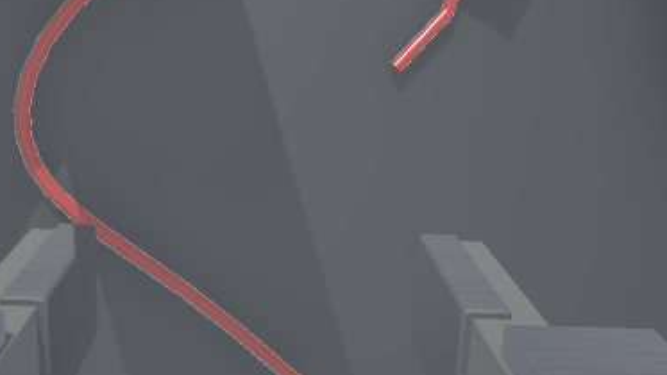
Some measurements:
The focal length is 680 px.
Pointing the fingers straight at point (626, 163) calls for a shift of 11.6 cm right and 0.6 cm up.
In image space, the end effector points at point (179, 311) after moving down.
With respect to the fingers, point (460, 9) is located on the right.
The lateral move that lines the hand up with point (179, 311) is 2.1 cm left.
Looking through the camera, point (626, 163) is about 21.3 cm away.
